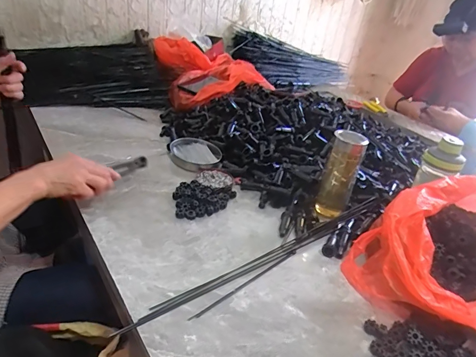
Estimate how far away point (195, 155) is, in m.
0.863
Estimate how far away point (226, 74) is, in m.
1.141
